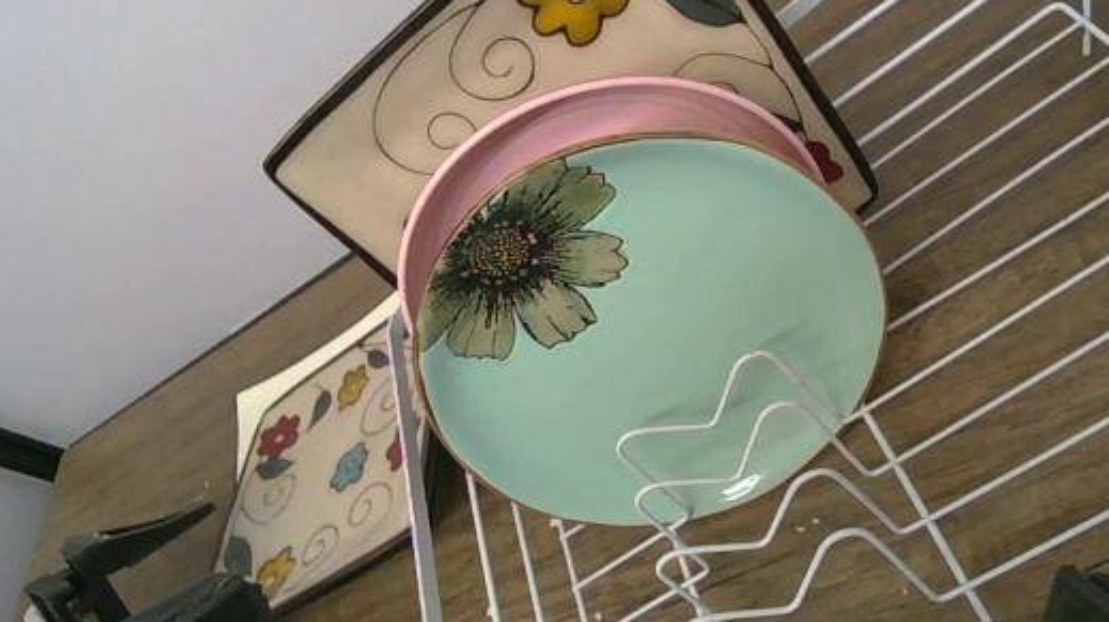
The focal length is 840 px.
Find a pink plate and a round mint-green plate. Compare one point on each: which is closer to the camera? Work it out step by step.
Pink plate: at (597, 110), depth: about 31.9 cm
Round mint-green plate: at (592, 306), depth: about 35.3 cm
Compare the depths: 31.9 < 35.3
Answer: pink plate
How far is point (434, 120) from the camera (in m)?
0.370
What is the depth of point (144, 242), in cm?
74.1
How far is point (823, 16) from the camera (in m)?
0.545
